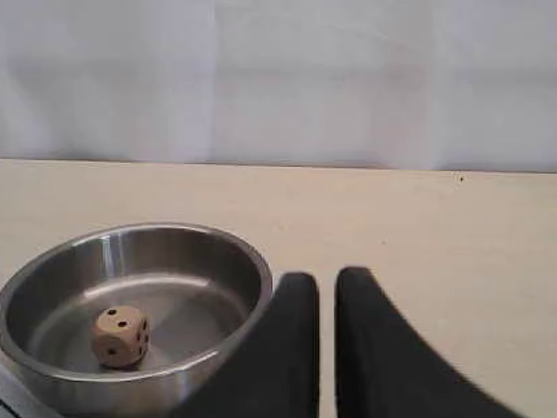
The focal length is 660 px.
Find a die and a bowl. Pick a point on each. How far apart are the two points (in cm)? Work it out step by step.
Die: pixel (122, 338), depth ≈ 41.3 cm
Bowl: pixel (142, 389), depth ≈ 36.5 cm
Difference in the image plane ≈ 2.9 cm
Depth difference = 41.3 − 36.5 = 4.8 cm
Straight-line distance = √(difference in the image plane² + depth difference²) = √(2.9² + 4.8²) = 5.6 cm
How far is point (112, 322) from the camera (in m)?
0.423
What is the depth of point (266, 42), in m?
0.671
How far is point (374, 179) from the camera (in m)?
0.710
